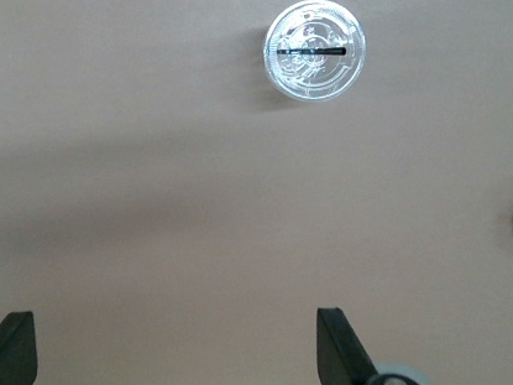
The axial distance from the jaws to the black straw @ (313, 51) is 11.9 in.
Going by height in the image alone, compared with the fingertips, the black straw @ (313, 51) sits higher.
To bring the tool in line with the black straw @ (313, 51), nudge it right.
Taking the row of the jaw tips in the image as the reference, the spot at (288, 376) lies below it.
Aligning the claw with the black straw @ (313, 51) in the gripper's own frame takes 4.4 in right and 4.4 in up.
